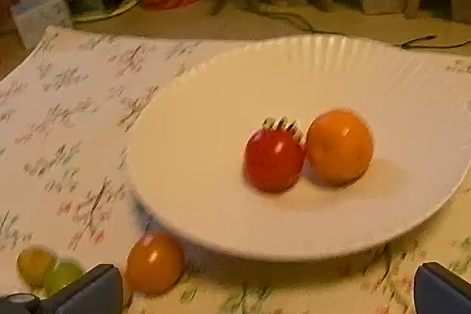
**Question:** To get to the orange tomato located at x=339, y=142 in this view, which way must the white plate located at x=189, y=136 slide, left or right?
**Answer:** right

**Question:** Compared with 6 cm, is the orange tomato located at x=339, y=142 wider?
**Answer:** no

